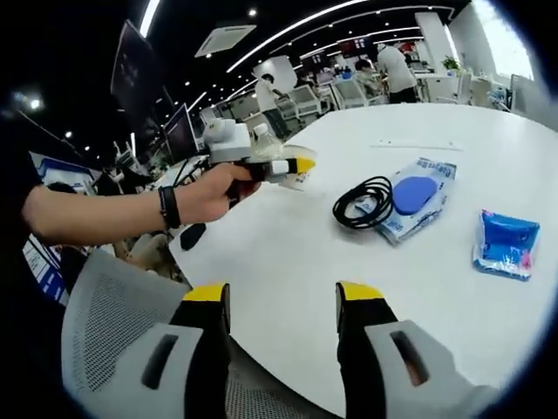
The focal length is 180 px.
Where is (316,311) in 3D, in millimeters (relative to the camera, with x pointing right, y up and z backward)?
(42, -130, -201)

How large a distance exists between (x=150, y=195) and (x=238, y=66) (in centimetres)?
585.9

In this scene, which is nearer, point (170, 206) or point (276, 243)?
point (170, 206)

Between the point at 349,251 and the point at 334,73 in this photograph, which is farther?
the point at 334,73

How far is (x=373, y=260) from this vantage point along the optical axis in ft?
0.724

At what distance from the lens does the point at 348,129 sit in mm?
665

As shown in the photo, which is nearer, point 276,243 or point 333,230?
point 333,230

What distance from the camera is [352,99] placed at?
2.031 metres

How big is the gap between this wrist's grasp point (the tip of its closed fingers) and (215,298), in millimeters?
62

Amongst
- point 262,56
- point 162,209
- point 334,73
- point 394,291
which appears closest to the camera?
point 394,291

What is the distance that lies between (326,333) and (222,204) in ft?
0.738

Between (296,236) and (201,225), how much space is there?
304 mm

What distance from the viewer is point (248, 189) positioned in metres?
0.307

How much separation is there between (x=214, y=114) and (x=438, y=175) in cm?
576.0

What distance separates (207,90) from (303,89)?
3.594 metres

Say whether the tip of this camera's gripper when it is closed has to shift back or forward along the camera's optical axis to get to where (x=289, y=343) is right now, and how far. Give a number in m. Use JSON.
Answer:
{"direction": "forward", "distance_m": 0.049}

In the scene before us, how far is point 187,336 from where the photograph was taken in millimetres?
50

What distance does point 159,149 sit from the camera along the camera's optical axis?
381.1 centimetres

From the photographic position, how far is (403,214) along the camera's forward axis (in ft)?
0.808

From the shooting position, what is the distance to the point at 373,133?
0.539 metres

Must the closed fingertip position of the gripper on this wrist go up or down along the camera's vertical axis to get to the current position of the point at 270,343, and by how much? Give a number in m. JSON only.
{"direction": "down", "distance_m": 0.116}

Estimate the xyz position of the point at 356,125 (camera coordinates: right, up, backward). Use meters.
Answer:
(0.309, 0.337, -0.675)

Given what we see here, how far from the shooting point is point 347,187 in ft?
1.232

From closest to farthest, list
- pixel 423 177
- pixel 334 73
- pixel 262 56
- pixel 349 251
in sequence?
pixel 349 251 → pixel 423 177 → pixel 334 73 → pixel 262 56

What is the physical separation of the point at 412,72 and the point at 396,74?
1.046ft

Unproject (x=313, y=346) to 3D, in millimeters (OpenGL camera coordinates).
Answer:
(35, -159, -163)

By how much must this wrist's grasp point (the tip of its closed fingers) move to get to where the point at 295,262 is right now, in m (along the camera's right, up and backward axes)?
(0.009, -0.032, -0.152)
